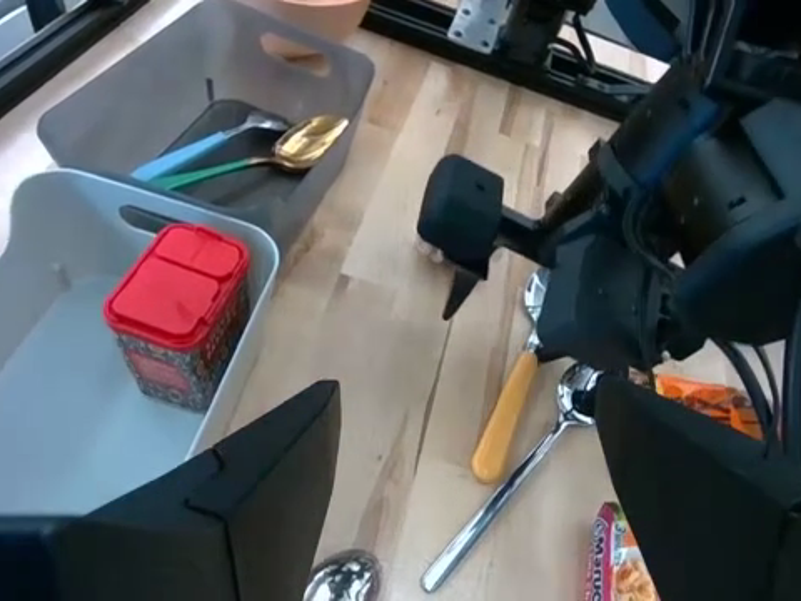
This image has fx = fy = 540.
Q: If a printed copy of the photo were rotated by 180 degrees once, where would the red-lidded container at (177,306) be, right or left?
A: Right
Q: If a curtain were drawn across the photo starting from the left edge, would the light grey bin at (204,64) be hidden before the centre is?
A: Yes
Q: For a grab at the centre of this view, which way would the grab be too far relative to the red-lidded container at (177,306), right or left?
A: Right
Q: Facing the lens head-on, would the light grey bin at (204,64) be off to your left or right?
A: Right
